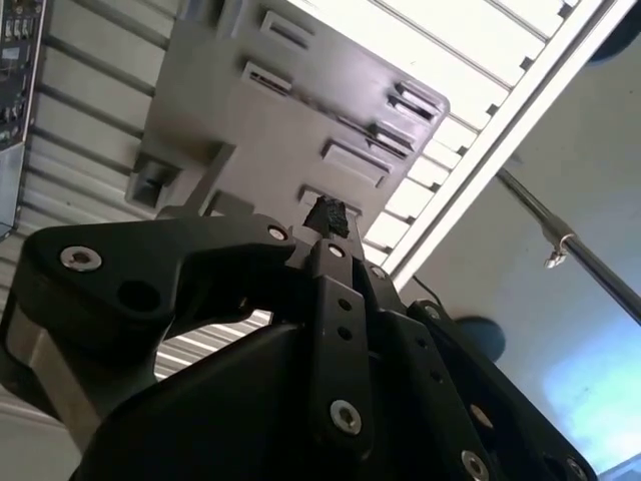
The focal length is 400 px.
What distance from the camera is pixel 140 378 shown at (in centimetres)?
6.7

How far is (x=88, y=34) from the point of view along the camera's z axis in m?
0.297

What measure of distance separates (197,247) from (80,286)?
0.027 meters

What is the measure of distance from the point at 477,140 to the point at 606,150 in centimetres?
112.0

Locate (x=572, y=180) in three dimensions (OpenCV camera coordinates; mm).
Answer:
(792, -184, 1229)

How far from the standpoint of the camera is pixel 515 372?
1.725 metres

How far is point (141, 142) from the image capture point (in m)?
0.338

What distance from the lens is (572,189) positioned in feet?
4.089

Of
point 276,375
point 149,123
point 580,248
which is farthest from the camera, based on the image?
point 580,248

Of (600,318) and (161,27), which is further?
(600,318)

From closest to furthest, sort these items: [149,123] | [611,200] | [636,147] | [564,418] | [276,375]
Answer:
[276,375], [149,123], [636,147], [611,200], [564,418]

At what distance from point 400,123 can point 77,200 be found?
0.997 ft

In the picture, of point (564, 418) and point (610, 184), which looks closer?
point (610, 184)

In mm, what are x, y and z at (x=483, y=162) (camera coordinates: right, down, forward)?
(147, -69, 353)

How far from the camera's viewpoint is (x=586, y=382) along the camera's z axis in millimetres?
1773

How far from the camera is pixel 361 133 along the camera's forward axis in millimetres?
329

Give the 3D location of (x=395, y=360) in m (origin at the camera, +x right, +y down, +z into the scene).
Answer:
(0.017, 0.026, 0.087)

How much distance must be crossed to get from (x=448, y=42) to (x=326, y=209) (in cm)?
22.4

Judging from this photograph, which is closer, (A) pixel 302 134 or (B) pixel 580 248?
(A) pixel 302 134

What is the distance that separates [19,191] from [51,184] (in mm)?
32

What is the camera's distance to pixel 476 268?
4.626 ft

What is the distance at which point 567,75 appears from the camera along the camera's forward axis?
31.1cm

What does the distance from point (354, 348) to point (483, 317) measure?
161.8 cm
